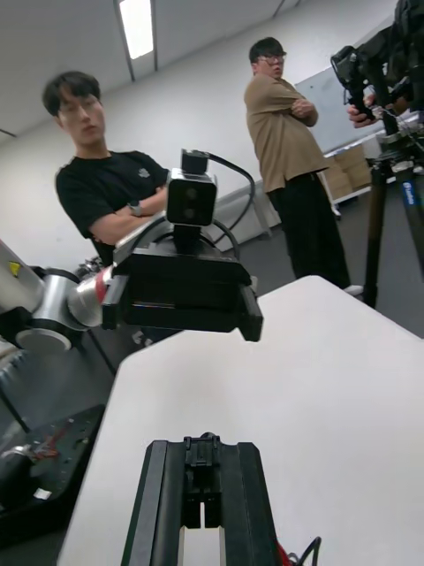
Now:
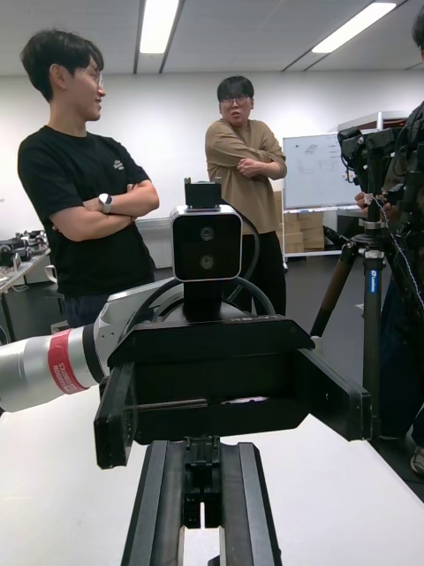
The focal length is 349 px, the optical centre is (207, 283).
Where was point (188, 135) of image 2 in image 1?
[201, 119]
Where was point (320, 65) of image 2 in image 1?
out of view
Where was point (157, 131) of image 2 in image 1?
[171, 127]
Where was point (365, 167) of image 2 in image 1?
[365, 82]
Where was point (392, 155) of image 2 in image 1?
[390, 58]
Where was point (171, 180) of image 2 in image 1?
hidden
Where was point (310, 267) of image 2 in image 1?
[364, 205]
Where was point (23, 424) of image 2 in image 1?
[124, 412]
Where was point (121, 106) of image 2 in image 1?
[131, 117]
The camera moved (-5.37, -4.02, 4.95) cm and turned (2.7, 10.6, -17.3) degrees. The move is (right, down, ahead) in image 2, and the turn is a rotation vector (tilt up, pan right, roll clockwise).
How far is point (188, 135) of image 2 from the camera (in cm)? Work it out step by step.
Same point in image 1: (201, 119)
Lens distortion: small
Corrected for the turn = (201, 119) rotated by (-2.7, -10.6, 17.3) degrees = (184, 133)
Parallax in x = 184 - 188 = -4 px, too small to triangulate
Depth ≈ 459.3 cm
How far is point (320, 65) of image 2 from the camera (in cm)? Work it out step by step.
Same point in image 1: out of view, so can't triangulate
Depth ≈ 475.9 cm
